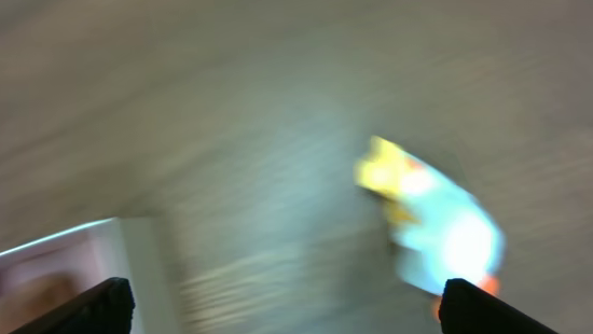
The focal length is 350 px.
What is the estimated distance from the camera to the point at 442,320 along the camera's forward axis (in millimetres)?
95

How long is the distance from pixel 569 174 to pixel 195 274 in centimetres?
35.4

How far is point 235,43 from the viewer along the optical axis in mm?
357

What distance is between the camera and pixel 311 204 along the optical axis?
1.099 feet

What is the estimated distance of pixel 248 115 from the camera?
0.35 m

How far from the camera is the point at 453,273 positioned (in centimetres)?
26.2

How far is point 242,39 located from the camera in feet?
1.17

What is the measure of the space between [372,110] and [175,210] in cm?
21.8

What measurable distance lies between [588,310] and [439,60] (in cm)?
25.1

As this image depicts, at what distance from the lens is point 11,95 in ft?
1.24

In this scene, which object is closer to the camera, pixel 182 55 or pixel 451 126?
pixel 451 126

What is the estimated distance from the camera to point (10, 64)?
1.254ft

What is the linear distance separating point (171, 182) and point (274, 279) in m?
0.14

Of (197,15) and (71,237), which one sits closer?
(71,237)

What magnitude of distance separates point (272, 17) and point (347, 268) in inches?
10.17

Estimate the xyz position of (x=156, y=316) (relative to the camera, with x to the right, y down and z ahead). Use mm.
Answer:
(-121, 130, 295)

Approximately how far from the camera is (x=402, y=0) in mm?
344

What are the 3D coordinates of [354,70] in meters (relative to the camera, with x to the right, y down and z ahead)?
(0.055, -0.093, 0.342)

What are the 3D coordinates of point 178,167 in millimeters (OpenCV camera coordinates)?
(-121, 1, 351)

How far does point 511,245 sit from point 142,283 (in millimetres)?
325
